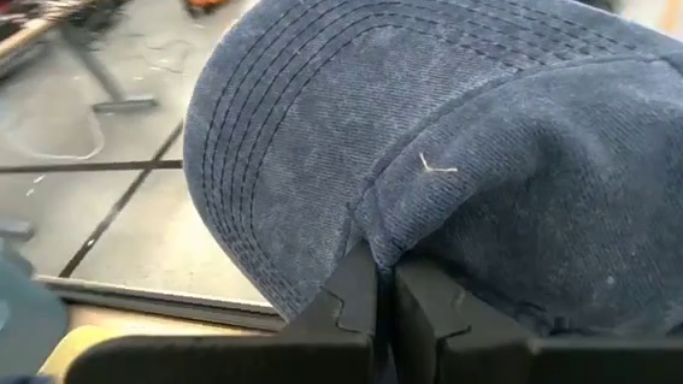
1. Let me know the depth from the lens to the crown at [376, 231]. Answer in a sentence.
The camera sees the crown at [376, 231] at a depth of 0.095 meters.
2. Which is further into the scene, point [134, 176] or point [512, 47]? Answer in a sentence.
Of point [134, 176] and point [512, 47], the one with the larger depth is point [134, 176].
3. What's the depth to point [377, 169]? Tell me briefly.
The camera depth at point [377, 169] is 0.103 meters.
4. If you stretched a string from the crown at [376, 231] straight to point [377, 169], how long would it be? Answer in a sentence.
The vector from the crown at [376, 231] to point [377, 169] has a length of 0.018 meters.
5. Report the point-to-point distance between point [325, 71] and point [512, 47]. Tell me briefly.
From point [325, 71] to point [512, 47] it is 0.052 meters.
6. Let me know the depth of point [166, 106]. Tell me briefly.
Point [166, 106] is at a depth of 2.832 meters.
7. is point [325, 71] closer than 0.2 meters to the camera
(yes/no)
yes
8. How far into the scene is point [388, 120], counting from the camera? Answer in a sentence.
From where the picture was taken, point [388, 120] is about 0.105 meters away.
